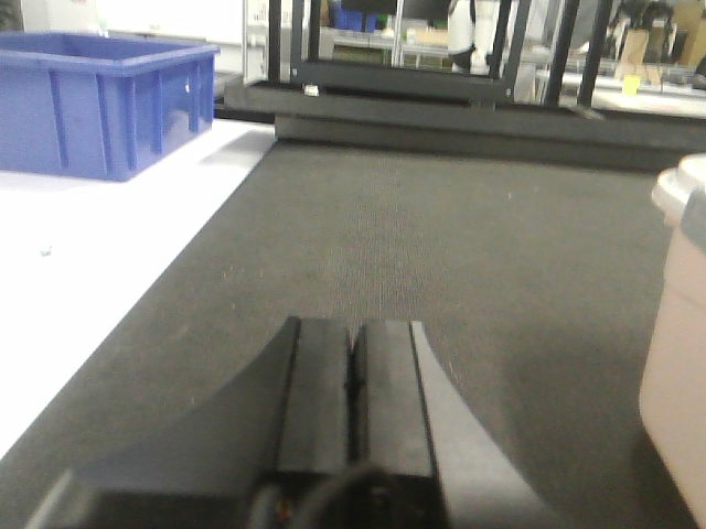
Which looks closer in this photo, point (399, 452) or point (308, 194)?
point (399, 452)

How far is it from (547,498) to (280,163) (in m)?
0.657

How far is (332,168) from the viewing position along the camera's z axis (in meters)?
0.846

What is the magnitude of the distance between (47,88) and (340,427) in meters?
0.765

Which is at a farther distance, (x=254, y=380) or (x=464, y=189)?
(x=464, y=189)

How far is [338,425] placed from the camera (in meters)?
0.082

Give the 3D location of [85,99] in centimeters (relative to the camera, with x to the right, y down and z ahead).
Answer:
(-33.0, -18.3, 71.2)

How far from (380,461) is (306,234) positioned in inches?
20.40

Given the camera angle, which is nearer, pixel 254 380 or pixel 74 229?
pixel 254 380

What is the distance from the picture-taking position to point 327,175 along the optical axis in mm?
810

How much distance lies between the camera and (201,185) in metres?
0.762

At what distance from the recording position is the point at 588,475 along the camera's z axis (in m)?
0.296

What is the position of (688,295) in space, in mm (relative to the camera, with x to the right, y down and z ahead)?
(168, 27, 264)

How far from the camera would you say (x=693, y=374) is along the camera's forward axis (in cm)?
25.8

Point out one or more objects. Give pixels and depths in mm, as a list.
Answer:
- blue open crate (94,101): 711 mm

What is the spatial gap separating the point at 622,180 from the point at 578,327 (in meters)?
0.551

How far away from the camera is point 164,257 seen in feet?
1.724

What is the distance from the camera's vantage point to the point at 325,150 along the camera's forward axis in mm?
935
